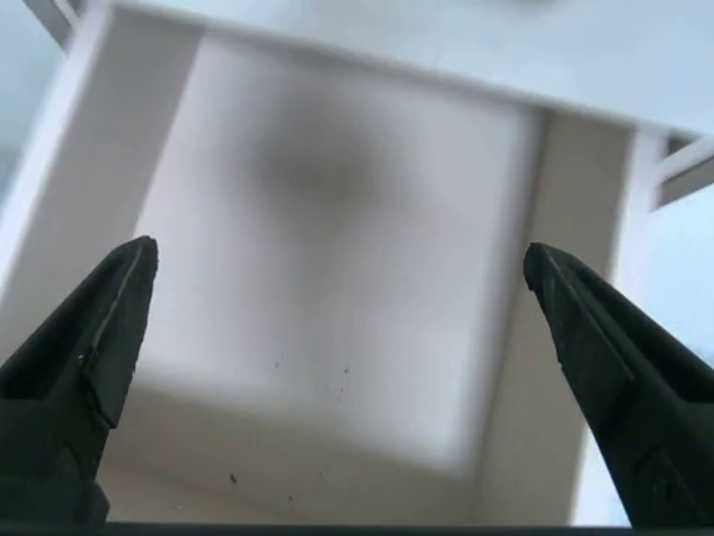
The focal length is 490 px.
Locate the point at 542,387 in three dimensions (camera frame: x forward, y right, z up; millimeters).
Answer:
(322, 117, -76)

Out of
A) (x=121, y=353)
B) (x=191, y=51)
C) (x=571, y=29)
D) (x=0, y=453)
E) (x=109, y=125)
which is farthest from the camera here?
(x=191, y=51)

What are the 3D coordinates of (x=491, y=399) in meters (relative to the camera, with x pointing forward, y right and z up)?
(0.398, 0.106, -0.105)

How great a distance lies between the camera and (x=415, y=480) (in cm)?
38.8

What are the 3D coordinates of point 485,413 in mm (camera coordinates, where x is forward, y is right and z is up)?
(398, 101, -115)

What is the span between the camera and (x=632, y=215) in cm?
28.3

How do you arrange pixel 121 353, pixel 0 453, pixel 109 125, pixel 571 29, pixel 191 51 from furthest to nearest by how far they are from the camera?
1. pixel 191 51
2. pixel 109 125
3. pixel 571 29
4. pixel 121 353
5. pixel 0 453

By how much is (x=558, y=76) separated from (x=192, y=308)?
0.308m

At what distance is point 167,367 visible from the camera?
0.386 metres

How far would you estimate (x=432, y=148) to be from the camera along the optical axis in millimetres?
442

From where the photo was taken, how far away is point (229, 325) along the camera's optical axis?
39.8 centimetres

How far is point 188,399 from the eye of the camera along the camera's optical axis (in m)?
0.383

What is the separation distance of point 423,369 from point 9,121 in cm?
44.5

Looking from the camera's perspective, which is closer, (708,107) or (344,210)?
(708,107)

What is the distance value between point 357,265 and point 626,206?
20.2cm

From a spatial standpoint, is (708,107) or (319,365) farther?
(319,365)

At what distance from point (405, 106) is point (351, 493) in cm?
33.5

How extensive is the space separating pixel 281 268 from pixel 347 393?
0.383 ft

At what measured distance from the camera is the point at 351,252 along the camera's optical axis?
41.8 centimetres

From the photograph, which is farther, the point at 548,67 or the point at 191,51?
the point at 191,51

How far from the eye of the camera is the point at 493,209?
0.433 m

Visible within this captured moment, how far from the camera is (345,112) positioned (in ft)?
1.458

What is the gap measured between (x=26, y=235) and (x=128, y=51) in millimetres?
145
